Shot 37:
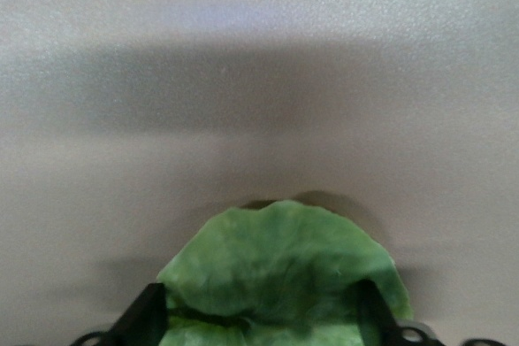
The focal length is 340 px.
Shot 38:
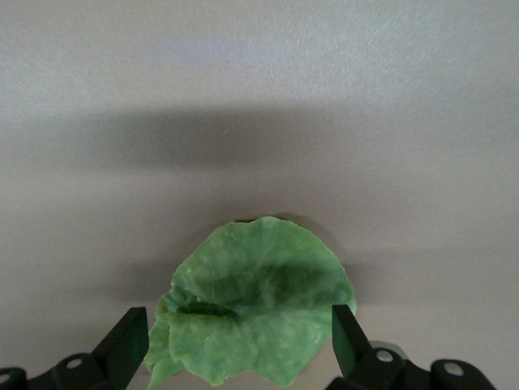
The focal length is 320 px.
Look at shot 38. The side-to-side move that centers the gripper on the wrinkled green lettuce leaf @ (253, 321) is 7 mm to the right.
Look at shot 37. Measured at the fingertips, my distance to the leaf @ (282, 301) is 29 mm.
